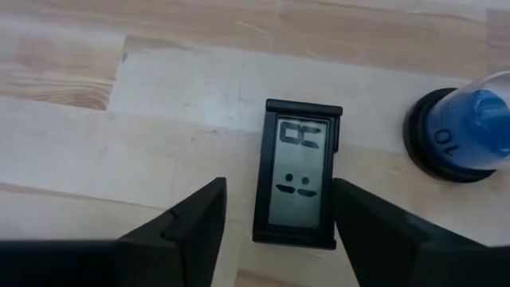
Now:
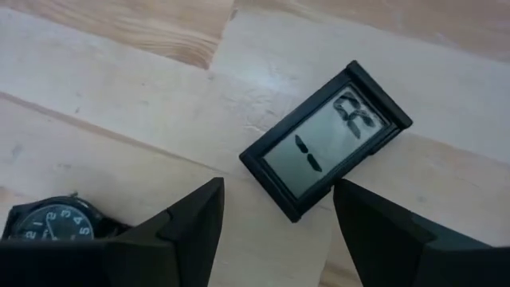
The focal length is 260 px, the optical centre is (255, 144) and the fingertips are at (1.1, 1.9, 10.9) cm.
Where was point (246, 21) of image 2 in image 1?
[137, 61]
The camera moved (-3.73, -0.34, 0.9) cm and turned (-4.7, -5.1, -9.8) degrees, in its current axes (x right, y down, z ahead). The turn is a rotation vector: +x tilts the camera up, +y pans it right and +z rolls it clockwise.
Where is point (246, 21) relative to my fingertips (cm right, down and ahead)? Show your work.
Match in image 1: (137, 61)
Lens distortion: small
Without the rotation = (137, 61) rotated by (4.7, 5.1, 9.8) degrees = (178, 23)
Parallax in x = 178 - 246 = -68 px
Pixels from centre = 178 - 255 = -77 px
Depth = (focal length · move right - pixels from centre · move ahead) / parallax = (260 · (-3.73) - (-77) · 0.9) / (-68) = (-969.8 - (-69.3)) / (-68) = -900.5 / (-68) = 13.2 cm
Right of the camera = (x - centre x) · depth / focal length = (246 - 255) · 13.2 / 260 = -0.5 cm
Down from the camera = (y - centre y) · depth / focal length = (21 - 144) · 13.2 / 260 = -6.2 cm
Offset = (right, down, depth) - fingertips = (-0.5, -6.2, 13.2) - (1.1, 1.9, 10.9) = (-1.6, -8.1, 2.3) cm
Between the fingers? no
